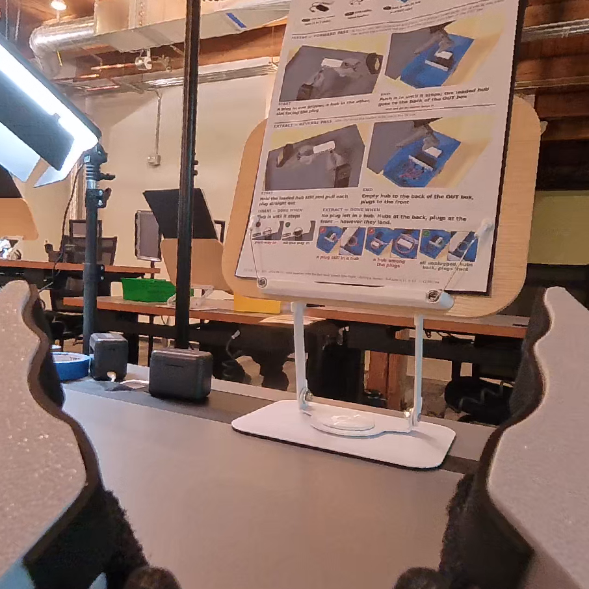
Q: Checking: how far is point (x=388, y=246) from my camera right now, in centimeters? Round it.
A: 55
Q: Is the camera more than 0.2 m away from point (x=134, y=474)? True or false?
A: true
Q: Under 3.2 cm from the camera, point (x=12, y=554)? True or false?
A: false
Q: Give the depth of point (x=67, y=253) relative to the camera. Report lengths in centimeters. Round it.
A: 254
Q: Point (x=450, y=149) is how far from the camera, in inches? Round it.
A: 21
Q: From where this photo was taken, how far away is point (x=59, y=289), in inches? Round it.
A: 104
